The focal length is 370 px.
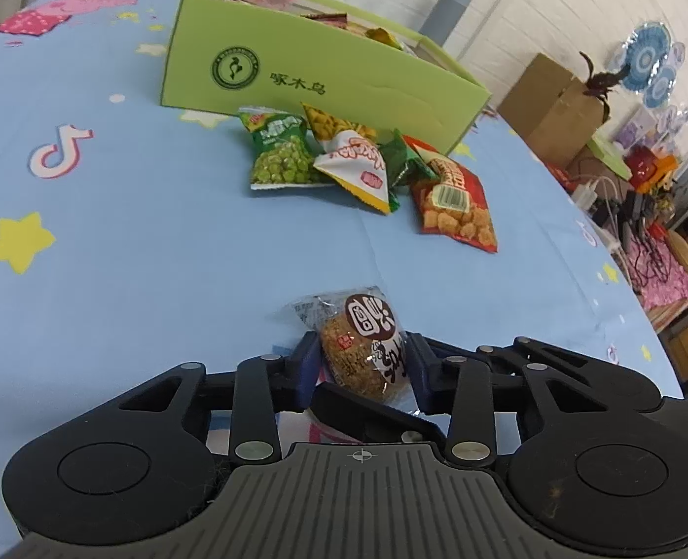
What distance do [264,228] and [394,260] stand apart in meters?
0.086

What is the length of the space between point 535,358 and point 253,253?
0.511 ft

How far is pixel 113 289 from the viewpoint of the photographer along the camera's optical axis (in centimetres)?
14.6

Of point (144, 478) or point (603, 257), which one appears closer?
point (144, 478)

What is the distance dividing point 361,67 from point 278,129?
0.295 feet

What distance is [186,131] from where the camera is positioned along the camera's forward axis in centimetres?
22.7

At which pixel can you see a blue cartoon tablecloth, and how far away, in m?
(113, 244), 0.157 m

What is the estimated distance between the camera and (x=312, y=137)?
0.248 metres

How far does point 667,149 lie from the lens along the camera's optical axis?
48.71 inches

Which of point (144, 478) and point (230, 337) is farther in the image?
point (230, 337)

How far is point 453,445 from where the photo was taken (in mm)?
64

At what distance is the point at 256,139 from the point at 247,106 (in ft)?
0.104

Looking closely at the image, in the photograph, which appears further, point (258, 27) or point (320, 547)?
point (258, 27)

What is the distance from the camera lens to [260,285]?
0.183 meters

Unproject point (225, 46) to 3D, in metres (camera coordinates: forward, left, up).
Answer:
(0.210, 0.086, 0.160)

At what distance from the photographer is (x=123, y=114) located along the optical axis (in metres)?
0.211

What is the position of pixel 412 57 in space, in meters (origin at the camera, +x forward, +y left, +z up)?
(0.252, -0.052, 0.177)

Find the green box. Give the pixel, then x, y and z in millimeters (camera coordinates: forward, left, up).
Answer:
(310, 82), at (253, 28, 151)

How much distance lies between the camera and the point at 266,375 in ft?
0.314

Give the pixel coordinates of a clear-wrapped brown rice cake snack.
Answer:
[364, 343]
